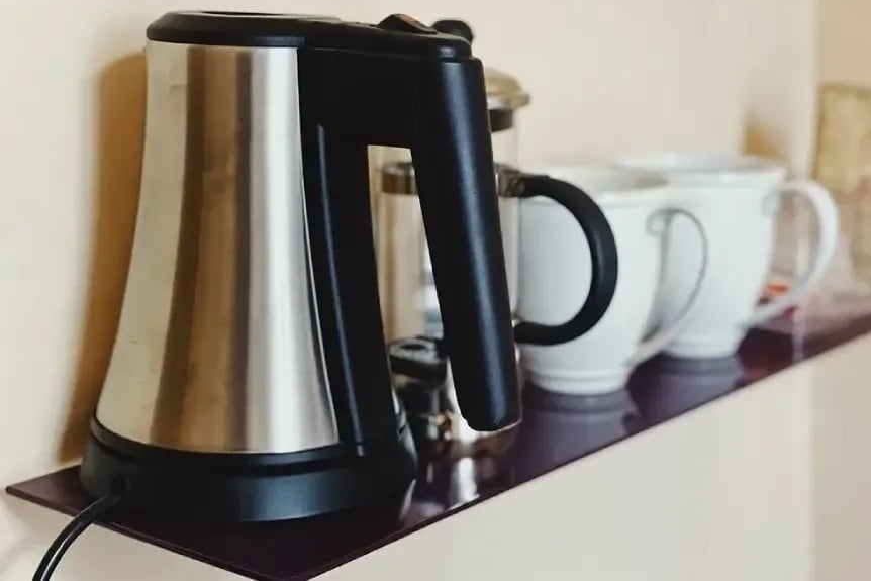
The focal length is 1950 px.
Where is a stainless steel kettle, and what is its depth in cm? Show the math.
Location: (291, 267)
Edge pixels: (226, 517), (356, 24)
Size in pixels = √((356 − 226)² + (517 − 24)²) = 510 px
Real size ≈ 20.6 cm
Distance = focal length × real size ÷ size in pixels = 1950 × 20.6 ÷ 510 = 78.8 cm
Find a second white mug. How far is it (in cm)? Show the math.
Location: (733, 245)
Edge pixels: (716, 356), (745, 156)
Size in pixels = √((745 − 716)² + (356 − 156)²) = 202 px
Real size ≈ 11.0 cm
Distance = focal length × real size ÷ size in pixels = 1950 × 11.0 ÷ 202 = 106.2 cm
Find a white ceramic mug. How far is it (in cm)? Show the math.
Location: (572, 274)
Edge pixels: (576, 393), (622, 169)
Size in pixels = √((622 − 576)² + (393 − 169)²) = 229 px
Real size ≈ 11.5 cm
Distance = focal length × real size ÷ size in pixels = 1950 × 11.5 ÷ 229 = 97.9 cm
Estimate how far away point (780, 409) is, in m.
1.40
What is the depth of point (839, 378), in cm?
141.5
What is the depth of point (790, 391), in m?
1.41
